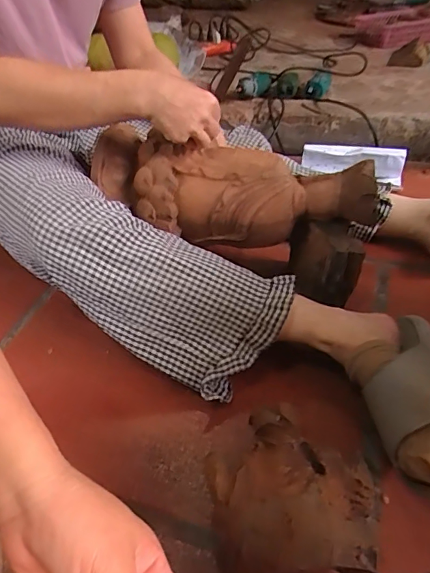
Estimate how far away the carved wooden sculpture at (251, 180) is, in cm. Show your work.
Opposite edges: (90, 172), (377, 217)
Actual size ~ 41.4 cm
Size in the image = sqrt((377 - 90)**2 + (217 - 172)**2) = 291 px
Focal length ~ 450 px
Distance from the camera = focal length * actual size / size in the image = 450 * 41.4 / 291 = 64.0 cm
